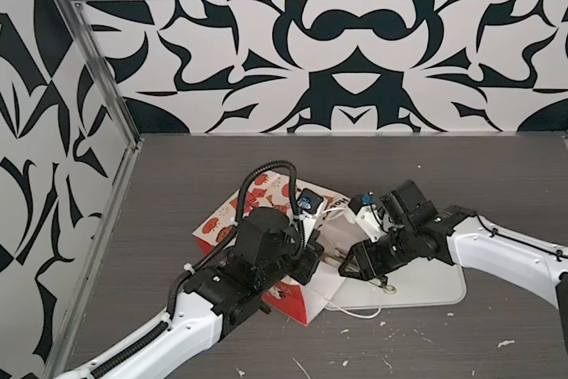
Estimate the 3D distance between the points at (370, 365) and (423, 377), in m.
0.10
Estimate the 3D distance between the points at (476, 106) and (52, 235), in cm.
102.6
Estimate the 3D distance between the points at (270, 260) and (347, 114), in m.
0.67
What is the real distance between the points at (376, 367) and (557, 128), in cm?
83.2
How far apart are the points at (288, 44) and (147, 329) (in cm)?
75.4
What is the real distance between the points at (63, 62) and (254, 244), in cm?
68.3
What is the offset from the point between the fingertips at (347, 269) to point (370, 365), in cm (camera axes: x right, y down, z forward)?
4.3, 17.3, -1.8
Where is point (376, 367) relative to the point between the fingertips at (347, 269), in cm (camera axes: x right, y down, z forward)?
5.4, 17.7, -1.8
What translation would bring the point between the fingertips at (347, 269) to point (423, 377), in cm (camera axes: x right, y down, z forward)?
13.8, 18.9, -3.2
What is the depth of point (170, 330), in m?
0.52
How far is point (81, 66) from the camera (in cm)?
105.3
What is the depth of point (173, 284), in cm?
58.3
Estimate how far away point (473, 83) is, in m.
1.17
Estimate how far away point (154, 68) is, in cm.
111.3
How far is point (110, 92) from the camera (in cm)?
113.5
